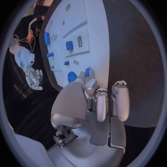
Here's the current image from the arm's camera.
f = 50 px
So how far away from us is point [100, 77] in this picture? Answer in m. Its depth is about 0.141 m.
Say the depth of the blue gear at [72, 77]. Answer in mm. That's 193 mm.
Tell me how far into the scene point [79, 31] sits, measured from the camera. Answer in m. It's 0.103 m away.
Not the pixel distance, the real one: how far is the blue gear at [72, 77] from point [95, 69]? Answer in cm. Close to 10.0 cm.
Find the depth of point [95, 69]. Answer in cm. Estimated at 14.0 cm.
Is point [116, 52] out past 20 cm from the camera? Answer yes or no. no
